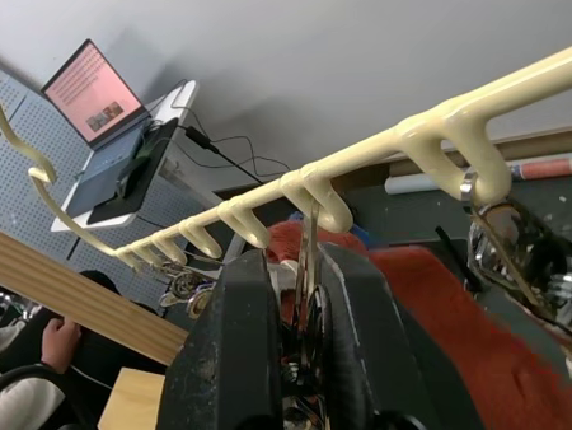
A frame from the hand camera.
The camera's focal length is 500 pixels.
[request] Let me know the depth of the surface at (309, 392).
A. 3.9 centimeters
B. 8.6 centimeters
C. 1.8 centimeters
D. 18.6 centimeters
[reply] B
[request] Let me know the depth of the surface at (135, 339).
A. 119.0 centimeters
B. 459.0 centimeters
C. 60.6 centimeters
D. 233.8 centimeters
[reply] C
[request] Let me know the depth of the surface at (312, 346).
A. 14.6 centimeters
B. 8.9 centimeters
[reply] B
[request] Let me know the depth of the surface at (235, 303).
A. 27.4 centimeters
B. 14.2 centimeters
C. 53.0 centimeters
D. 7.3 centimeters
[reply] D
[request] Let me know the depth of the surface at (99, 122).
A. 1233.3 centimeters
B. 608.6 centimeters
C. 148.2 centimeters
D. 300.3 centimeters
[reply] C
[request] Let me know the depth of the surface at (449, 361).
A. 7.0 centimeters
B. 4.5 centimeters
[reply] A
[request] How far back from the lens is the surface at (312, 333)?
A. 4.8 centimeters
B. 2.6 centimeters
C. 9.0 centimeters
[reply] C
